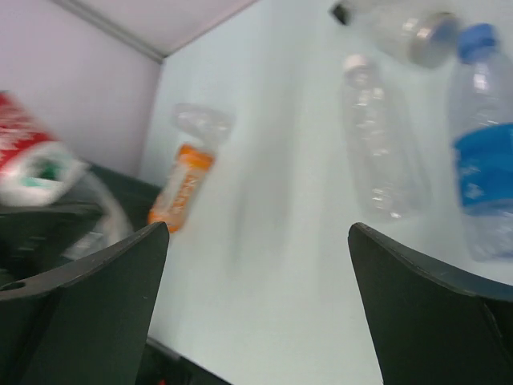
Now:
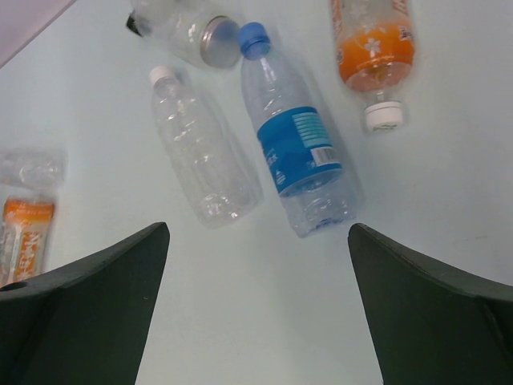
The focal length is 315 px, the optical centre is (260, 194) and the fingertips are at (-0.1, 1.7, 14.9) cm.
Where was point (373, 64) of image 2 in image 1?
out of view
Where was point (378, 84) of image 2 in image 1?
out of view
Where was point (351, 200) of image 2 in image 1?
out of view
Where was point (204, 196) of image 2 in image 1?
[374, 187]
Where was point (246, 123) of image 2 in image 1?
[436, 127]
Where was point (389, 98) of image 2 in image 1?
out of view
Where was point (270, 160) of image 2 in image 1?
[465, 171]
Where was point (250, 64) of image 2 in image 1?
[468, 69]
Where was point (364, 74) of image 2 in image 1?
out of view
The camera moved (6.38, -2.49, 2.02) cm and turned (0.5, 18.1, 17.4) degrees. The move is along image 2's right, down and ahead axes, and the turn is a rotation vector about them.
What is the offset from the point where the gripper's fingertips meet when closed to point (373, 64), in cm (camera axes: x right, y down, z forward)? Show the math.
Same point in image 1: out of view, so can't triangulate
Depth ≈ 24.7 cm
Right of the camera ≈ 9.0 cm
Down from the camera ≈ -10.3 cm
From the fingertips = (right, down, depth) − fingertips = (9.0, -10.3, 24.7) − (-0.1, 1.7, 14.9) = (9.1, -12.0, 9.8) cm
Is that point where the fingertips would close? no
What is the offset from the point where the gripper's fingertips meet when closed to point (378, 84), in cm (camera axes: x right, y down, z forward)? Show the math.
Same point in image 1: out of view, so can't triangulate
Depth ≈ 26.2 cm
Right of the camera ≈ 10.0 cm
Down from the camera ≈ -9.2 cm
From the fingertips = (right, down, depth) − fingertips = (10.0, -9.2, 26.2) − (-0.1, 1.7, 14.9) = (10.1, -10.9, 11.3) cm
Is that point where the fingertips would close? no
